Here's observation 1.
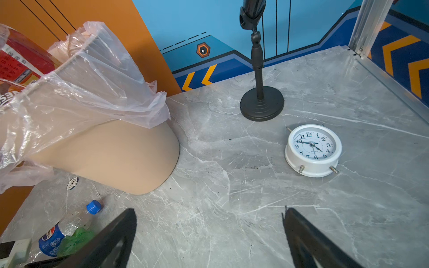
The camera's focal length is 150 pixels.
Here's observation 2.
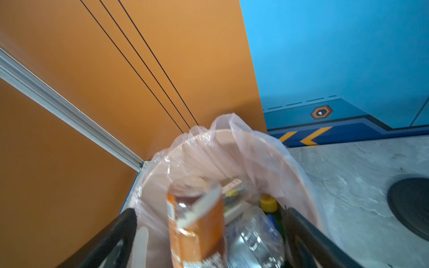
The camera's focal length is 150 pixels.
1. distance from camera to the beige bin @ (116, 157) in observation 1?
Its depth is about 26.5 centimetres.
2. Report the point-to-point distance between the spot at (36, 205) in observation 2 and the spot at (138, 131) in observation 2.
The distance is about 34.0 centimetres.
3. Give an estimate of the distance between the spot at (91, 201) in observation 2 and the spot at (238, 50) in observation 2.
Around 69.7 centimetres, point to point.
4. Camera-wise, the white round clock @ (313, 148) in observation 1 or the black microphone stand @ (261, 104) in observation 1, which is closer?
The white round clock is closer to the camera.
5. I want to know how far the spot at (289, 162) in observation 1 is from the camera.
The camera is 29.5 centimetres from the spot at (289, 162) in observation 1.
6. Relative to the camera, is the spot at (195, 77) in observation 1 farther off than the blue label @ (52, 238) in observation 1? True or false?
true
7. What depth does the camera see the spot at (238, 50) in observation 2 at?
30.5 centimetres.
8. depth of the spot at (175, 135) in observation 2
Close to 55.2 centimetres.
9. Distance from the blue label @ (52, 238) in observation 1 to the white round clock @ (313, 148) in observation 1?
It comes to 56.5 centimetres.
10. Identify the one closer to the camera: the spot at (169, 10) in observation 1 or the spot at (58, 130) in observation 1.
The spot at (58, 130) in observation 1 is closest.
